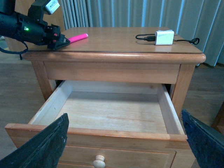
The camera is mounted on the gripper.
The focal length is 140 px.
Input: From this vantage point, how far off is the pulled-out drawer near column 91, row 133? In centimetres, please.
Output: 25.6
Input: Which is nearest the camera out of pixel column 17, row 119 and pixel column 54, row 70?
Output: pixel column 54, row 70
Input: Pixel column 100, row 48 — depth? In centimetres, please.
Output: 38.3
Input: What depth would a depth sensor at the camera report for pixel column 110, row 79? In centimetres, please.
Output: 40.4
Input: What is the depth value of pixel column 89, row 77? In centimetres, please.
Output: 40.8
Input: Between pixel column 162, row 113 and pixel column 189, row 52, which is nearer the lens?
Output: pixel column 189, row 52
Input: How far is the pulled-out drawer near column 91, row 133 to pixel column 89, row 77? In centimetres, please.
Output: 19.1
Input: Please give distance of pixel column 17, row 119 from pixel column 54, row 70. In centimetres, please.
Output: 69.4
